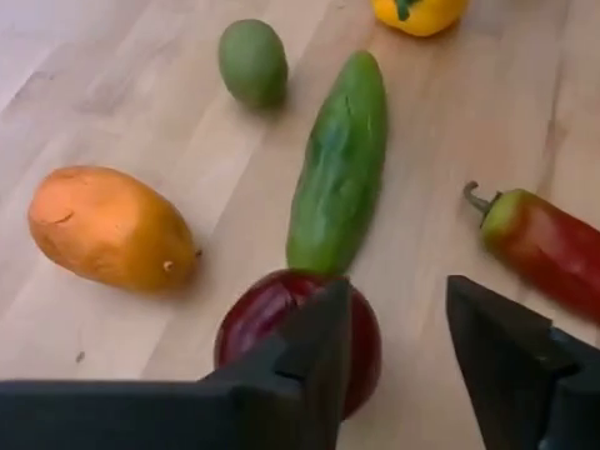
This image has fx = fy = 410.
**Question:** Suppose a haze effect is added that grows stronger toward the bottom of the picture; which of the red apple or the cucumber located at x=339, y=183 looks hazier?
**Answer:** the red apple

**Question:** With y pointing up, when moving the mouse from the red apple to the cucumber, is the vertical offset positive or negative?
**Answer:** positive

